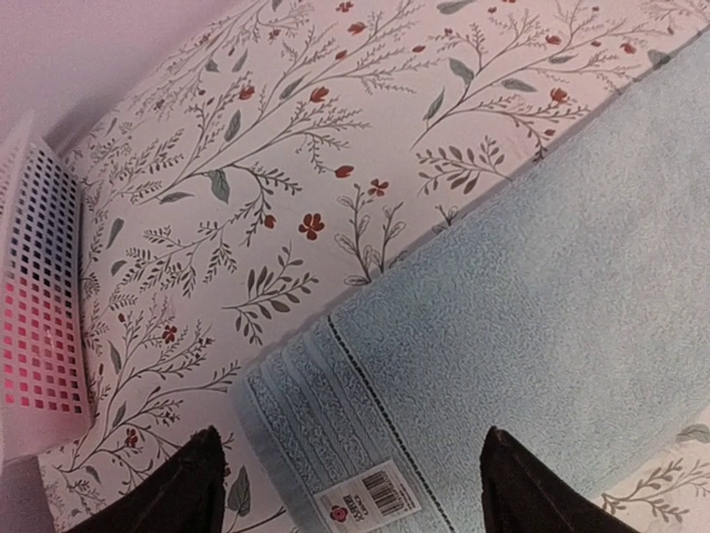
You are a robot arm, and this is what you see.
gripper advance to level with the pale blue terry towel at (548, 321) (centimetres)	7.3
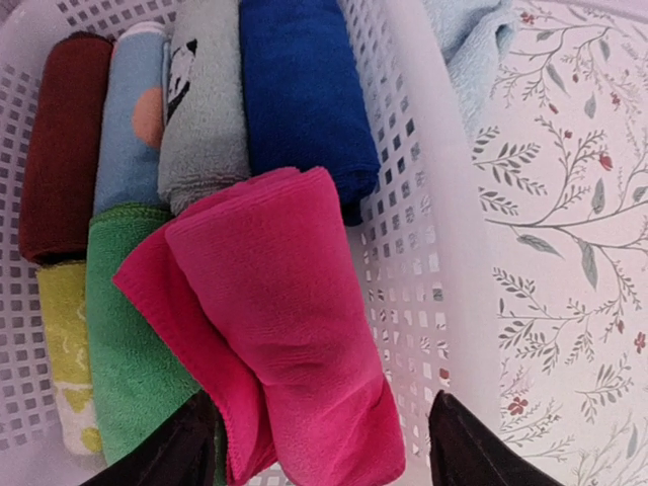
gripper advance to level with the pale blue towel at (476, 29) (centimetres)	13.0
